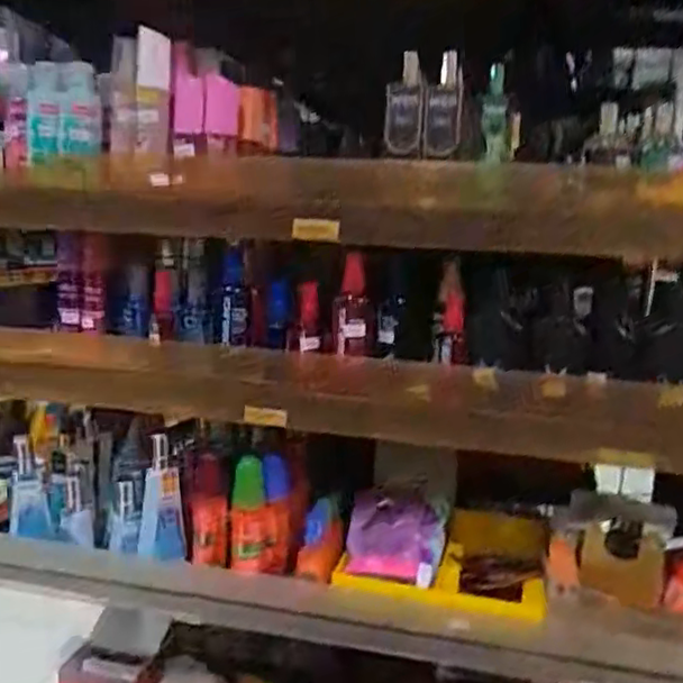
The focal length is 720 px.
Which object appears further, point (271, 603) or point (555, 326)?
point (271, 603)

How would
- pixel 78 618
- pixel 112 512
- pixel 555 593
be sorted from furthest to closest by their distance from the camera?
pixel 78 618
pixel 112 512
pixel 555 593

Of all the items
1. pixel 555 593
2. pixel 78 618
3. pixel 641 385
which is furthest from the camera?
pixel 78 618

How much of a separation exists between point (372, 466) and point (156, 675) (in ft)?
1.705

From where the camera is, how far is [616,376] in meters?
0.715

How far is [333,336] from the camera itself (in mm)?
777

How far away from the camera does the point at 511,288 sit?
2.389ft

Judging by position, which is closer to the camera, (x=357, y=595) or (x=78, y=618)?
(x=357, y=595)

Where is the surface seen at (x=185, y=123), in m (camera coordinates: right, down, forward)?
(-0.174, -0.245, 0.808)

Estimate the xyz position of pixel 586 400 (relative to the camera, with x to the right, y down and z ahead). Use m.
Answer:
(0.247, 0.059, 0.726)

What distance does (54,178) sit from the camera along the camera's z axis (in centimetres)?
83.1

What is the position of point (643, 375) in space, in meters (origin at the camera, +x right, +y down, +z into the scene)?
(0.298, 0.034, 0.714)

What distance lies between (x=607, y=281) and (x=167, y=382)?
0.491 m

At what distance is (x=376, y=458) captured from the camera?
0.889 metres

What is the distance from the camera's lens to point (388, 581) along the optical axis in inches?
31.54

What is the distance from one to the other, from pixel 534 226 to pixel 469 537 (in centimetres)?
45.3

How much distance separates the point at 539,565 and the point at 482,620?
4.23 inches

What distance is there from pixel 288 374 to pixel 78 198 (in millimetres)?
325

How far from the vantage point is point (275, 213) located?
790 mm

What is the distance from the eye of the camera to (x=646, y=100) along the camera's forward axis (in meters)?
1.015

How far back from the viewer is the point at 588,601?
2.482 ft

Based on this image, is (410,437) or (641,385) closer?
(641,385)

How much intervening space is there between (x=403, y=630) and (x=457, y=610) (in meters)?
0.066
